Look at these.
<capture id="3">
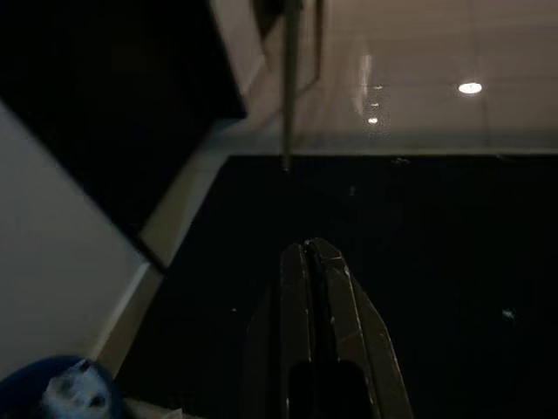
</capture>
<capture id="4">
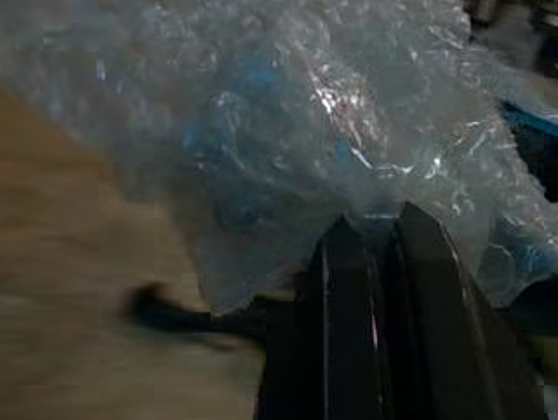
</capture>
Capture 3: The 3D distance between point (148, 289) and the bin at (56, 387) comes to 39.0 centimeters.
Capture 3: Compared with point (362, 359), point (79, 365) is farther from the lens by 60.6 centimeters.
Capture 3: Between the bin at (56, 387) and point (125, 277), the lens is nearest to the bin at (56, 387).
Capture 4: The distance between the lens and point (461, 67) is 13.4 centimeters.
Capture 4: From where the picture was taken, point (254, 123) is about 11.6 centimeters away.
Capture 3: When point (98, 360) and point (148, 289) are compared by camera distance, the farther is point (148, 289).
